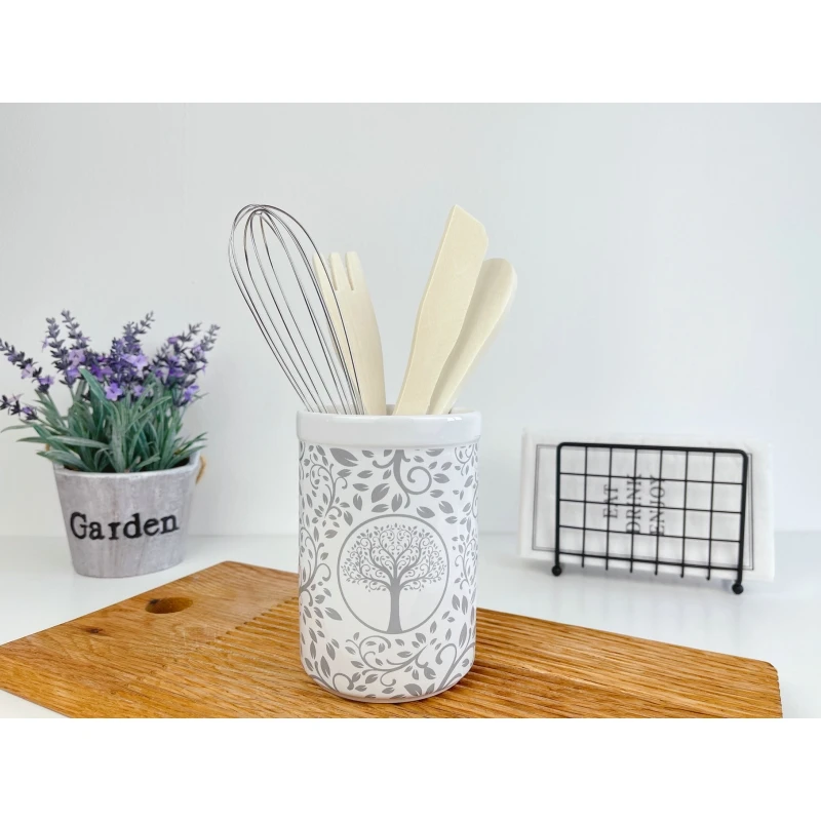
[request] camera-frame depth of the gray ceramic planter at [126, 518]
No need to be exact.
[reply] Around 836mm.
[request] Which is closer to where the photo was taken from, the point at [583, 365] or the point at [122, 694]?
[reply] The point at [122, 694].
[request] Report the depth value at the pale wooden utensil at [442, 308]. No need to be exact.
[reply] Around 584mm.
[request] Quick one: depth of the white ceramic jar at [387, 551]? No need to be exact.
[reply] Around 588mm.
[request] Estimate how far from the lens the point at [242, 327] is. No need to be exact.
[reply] Around 978mm.
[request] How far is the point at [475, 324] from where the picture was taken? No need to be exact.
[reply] Around 598mm.
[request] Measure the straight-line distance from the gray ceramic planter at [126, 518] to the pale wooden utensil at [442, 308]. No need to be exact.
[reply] Around 378mm.
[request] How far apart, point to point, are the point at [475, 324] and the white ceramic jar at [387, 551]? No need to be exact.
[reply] Around 137mm.
